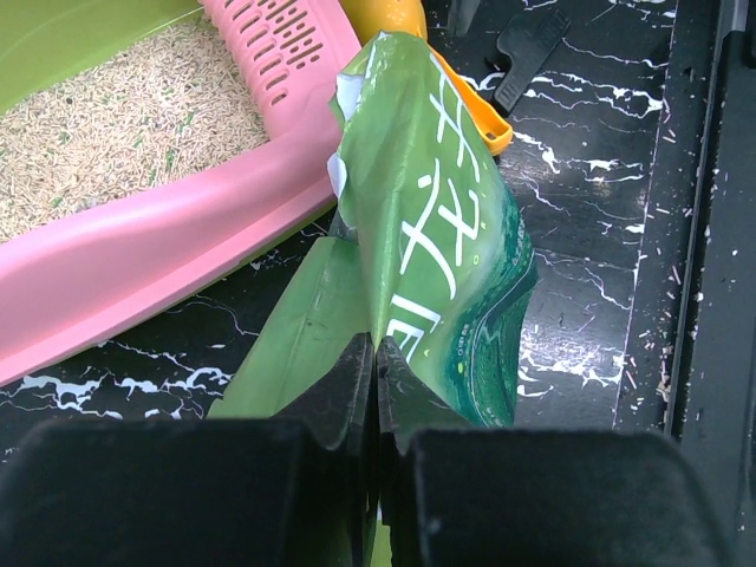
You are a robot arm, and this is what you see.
Is the green bag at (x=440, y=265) right of the gripper or left of it?
Answer:
right
Which side of the fingers is the pink litter box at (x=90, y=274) on, and how far over?
Answer:
153 mm to the left
Approach-axis distance from fingertips to the pink litter box, please.
Answer:
roughly 80 mm
i need the depth for the green bag
Answer:
roughly 163 mm
